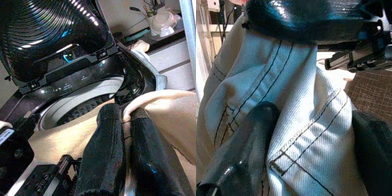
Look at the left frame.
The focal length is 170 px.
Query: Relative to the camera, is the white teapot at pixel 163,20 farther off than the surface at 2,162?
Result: yes
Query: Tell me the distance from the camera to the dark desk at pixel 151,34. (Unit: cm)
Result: 98.9 cm
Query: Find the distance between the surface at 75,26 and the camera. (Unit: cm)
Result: 60.1 cm
